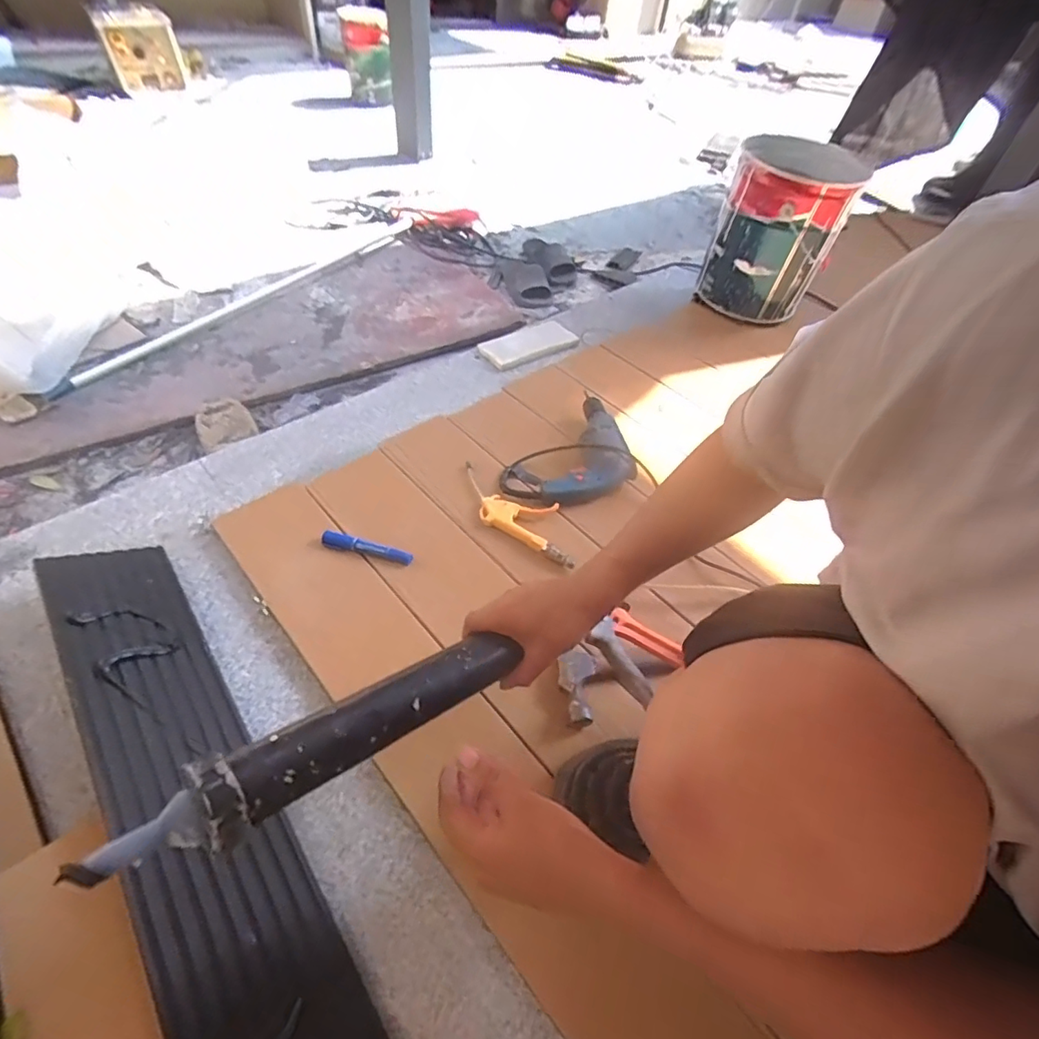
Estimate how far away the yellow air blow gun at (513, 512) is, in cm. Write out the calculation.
Edge pixels: (465, 464), (574, 566)
Actual size across the line of sight ≈ 25.0 cm
Size in pixels = √((574 − 465)² + (566 − 464)²) = 149 px
Focal length ≈ 540 px
Distance = focal length × actual size ÷ size in pixels = 540 × 25.0 ÷ 149 = 90.6 cm
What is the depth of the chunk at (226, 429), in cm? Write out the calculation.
Edge pixels: (195, 433), (250, 412)
Actual size across the line of sight ≈ 11.9 cm
Size in pixels = √((250 − 195)² + (433 − 412)²) = 59 px
Distance = focal length × actual size ÷ size in pixels = 540 × 11.9 ÷ 59 = 108.9 cm
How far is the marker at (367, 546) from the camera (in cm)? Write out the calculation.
Edge pixels: (321, 537), (413, 558)
Actual size across the line of sight ≈ 14.7 cm
Size in pixels = √((413 − 321)² + (558 − 537)²) = 94 px
Distance = focal length × actual size ÷ size in pixels = 540 × 14.7 ÷ 94 = 84.4 cm
